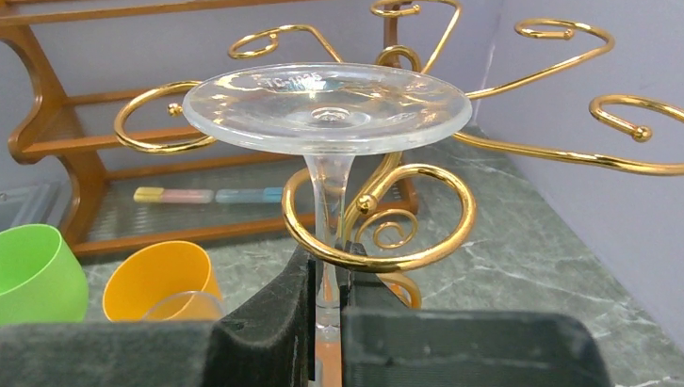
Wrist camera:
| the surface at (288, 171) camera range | 66.8 cm |
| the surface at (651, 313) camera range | 45.2 cm |
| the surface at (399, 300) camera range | 9.0 cm |
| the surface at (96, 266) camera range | 55.4 cm |
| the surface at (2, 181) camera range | 68.9 cm |
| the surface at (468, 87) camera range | 75.6 cm |
